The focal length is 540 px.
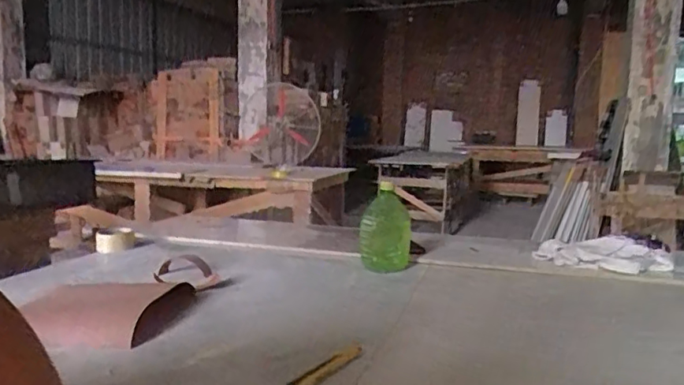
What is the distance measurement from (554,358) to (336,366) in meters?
0.304

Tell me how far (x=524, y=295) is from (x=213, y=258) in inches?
24.65

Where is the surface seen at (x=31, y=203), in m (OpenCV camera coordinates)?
(-1.023, 0.035, 1.793)

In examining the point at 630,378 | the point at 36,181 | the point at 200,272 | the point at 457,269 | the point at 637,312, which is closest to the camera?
the point at 630,378

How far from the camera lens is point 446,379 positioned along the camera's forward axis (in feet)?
2.233

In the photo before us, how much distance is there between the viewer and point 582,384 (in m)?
0.643

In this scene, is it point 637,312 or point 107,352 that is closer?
point 107,352

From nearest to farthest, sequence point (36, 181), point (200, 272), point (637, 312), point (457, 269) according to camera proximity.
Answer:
point (637, 312), point (200, 272), point (457, 269), point (36, 181)

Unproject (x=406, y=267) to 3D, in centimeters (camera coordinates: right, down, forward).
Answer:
(13.6, 15.9, 115.1)

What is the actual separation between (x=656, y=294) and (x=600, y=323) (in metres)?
0.234

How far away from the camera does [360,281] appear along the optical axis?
42.44 inches

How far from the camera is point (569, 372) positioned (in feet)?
2.228

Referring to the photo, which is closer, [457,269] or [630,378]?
[630,378]

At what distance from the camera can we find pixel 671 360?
2.328 ft

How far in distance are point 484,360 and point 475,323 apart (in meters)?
0.123

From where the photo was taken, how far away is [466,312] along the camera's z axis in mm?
895

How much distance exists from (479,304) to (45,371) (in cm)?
74.8

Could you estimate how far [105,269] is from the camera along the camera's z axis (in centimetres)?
120.6

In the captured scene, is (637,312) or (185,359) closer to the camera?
(185,359)

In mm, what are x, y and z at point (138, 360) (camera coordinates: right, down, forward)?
(-255, 210, 680)

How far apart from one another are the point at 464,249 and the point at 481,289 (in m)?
0.349

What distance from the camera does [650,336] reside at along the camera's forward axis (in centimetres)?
80.2

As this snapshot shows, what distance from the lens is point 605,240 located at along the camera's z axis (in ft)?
4.048
